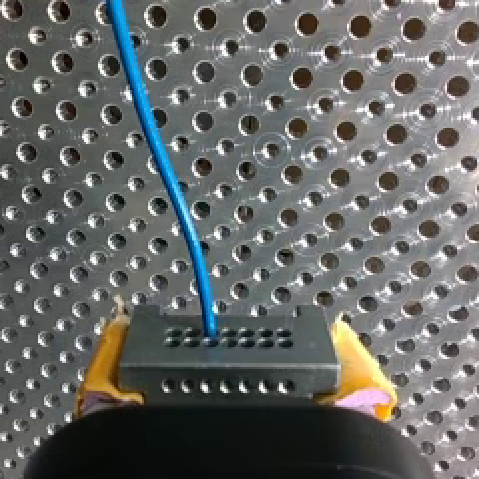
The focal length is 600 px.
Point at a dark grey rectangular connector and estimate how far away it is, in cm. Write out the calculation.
Pixel: (268, 362)
Endpoints: (122, 354), (334, 354)
Apparent size = 334 - 122 = 212 px
True size ~ 4.0 cm
Depth = focal length * true size / apparent size = 600 * 4.0 / 212 = 11.3 cm
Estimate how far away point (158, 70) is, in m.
0.253
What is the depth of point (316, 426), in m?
0.081
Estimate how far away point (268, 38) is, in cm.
23.8
